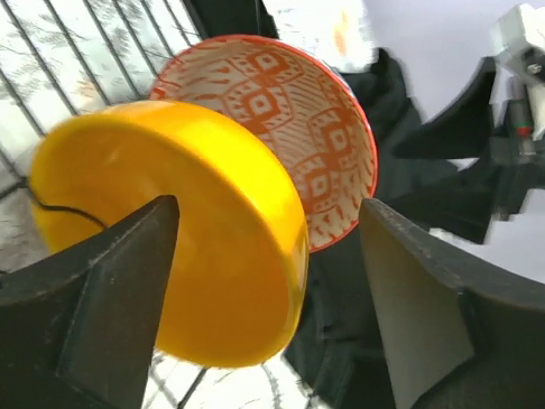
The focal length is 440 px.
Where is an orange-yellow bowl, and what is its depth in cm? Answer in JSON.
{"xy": [107, 161], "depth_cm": 16.1}
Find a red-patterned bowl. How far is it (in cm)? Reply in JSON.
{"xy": [261, 82], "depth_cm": 23.8}
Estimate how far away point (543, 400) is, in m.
0.056
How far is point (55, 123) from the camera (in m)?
0.201
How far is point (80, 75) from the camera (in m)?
0.216
